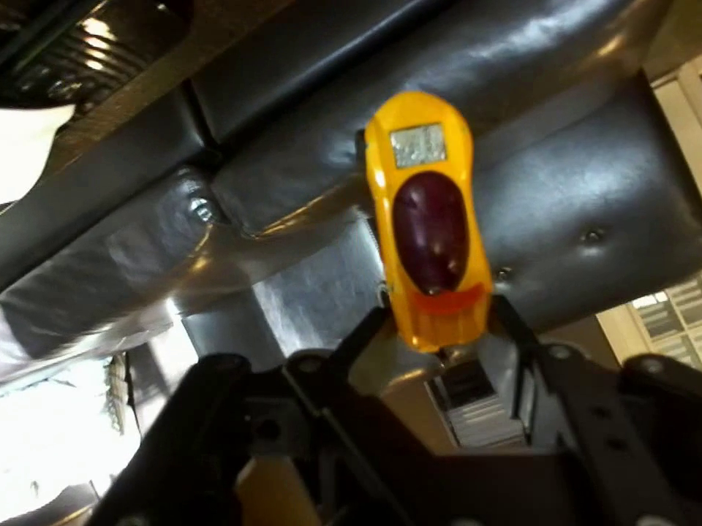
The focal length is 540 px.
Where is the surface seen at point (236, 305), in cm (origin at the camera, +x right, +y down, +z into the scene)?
(-26.6, 9.8, 123.7)

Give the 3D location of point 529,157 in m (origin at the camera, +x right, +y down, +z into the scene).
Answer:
(0.336, -0.199, 1.021)

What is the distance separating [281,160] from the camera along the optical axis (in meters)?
0.683

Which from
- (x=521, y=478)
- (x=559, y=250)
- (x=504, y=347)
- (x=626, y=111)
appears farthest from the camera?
(x=559, y=250)

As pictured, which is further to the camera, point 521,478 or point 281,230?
point 281,230

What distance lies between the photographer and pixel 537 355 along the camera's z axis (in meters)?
0.126

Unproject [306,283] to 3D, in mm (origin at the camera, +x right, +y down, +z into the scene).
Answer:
(-98, 44, 1155)

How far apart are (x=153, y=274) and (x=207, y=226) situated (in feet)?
0.494

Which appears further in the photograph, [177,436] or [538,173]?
[538,173]

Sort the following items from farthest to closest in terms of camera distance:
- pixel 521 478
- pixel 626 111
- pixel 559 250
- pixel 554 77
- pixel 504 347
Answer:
pixel 559 250 > pixel 626 111 > pixel 554 77 > pixel 504 347 > pixel 521 478

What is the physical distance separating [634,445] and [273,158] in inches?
25.02

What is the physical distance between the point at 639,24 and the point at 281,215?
18.13 inches

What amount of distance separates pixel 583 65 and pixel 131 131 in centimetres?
61.8

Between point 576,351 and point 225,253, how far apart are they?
0.780 meters

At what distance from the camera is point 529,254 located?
1087 mm

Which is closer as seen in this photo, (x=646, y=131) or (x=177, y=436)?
(x=177, y=436)

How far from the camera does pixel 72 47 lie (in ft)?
0.811

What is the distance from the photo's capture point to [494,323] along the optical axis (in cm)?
14.8

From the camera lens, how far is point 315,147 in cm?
66.7

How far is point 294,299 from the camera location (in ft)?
3.860

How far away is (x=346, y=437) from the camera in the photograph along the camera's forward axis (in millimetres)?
97

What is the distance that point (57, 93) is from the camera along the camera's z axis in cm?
27.7

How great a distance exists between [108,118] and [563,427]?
0.327 meters
